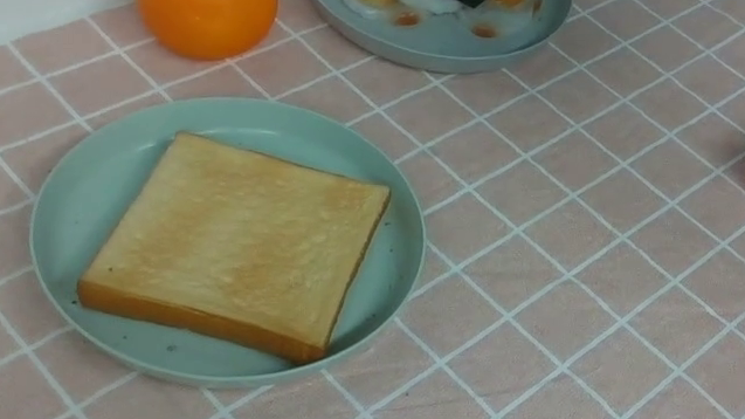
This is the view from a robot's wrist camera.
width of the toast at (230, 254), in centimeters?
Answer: 11.7 cm
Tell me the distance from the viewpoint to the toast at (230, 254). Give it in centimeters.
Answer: 52.0 cm
